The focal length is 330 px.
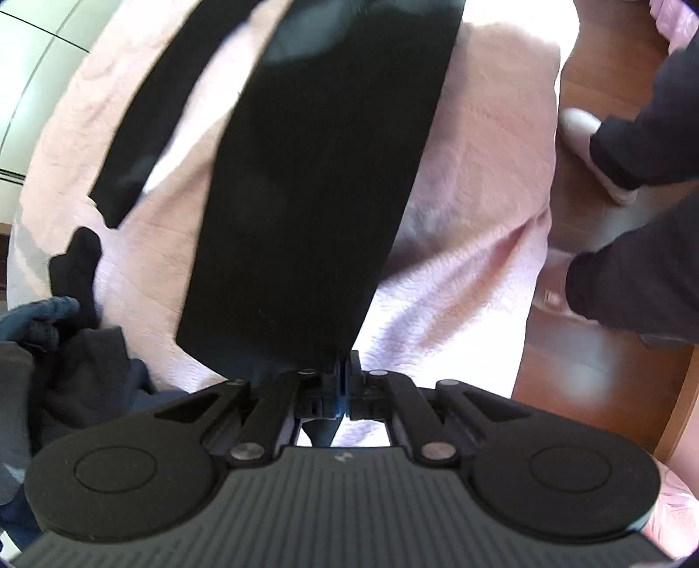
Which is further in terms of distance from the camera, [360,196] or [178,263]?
[178,263]

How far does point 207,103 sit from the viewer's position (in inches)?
12.41

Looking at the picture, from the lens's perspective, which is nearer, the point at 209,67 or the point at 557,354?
the point at 209,67

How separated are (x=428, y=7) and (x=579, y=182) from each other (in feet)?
1.925

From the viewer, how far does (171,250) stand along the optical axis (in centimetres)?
29.0

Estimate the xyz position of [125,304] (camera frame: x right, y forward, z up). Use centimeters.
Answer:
(-26.0, 31.9, -3.0)

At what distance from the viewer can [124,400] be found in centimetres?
25.0

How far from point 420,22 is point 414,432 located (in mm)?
264

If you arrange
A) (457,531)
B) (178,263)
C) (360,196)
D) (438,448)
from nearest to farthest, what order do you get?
(457,531) < (438,448) < (360,196) < (178,263)

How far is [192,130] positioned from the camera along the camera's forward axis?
318 millimetres

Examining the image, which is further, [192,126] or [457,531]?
[192,126]

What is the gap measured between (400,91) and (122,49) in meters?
0.801

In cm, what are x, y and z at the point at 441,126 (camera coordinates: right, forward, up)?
(6.1, 18.5, 9.7)

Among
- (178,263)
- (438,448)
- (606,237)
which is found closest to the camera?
(438,448)

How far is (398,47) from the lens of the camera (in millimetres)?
193

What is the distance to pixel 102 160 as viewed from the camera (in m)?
0.410

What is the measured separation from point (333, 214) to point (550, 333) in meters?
0.638

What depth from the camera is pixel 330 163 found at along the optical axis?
208 millimetres

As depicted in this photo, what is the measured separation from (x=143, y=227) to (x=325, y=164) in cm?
25.1

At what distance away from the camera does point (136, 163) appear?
34.9 cm

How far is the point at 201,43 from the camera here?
13.48 inches

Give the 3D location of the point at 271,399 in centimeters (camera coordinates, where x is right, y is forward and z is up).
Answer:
(-2.1, 8.8, -3.5)
